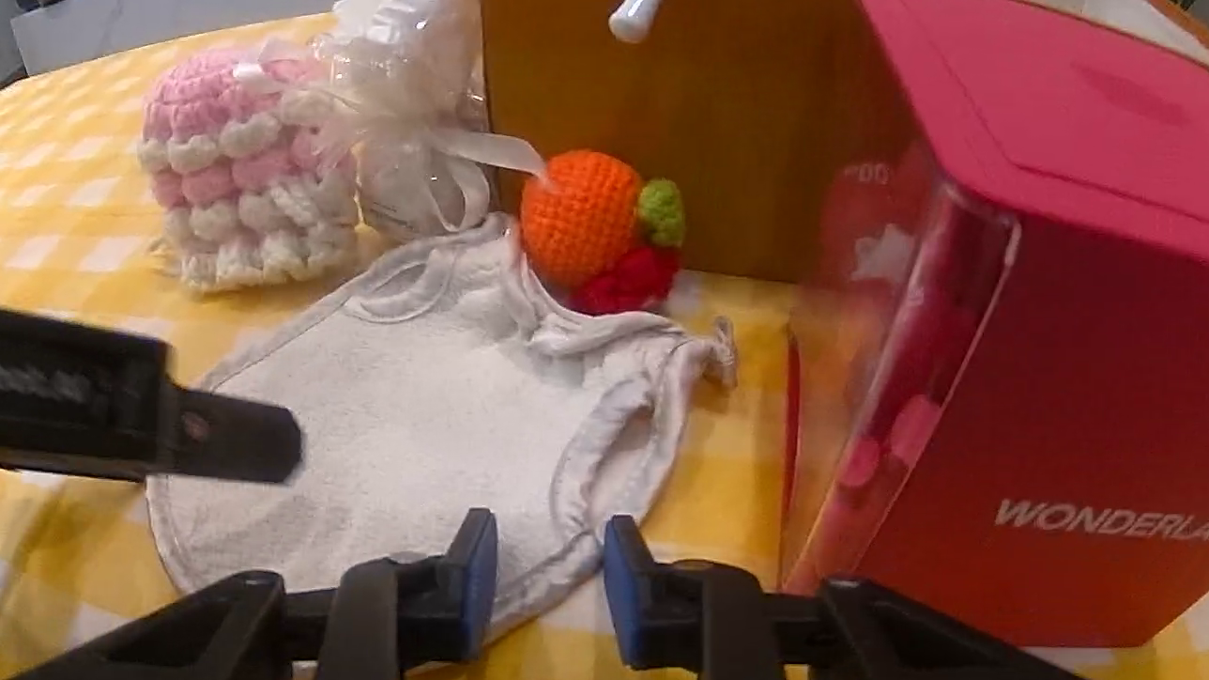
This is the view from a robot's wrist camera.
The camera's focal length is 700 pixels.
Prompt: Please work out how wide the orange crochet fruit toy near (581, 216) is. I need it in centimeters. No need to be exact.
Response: 3 cm

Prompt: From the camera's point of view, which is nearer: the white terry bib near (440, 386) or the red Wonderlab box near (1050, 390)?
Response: the red Wonderlab box

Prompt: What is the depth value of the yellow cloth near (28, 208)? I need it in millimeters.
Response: 328 mm

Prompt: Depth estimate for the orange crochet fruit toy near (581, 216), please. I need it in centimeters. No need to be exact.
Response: 19 cm

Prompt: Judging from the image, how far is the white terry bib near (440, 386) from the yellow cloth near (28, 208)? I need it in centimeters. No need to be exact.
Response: 33 cm

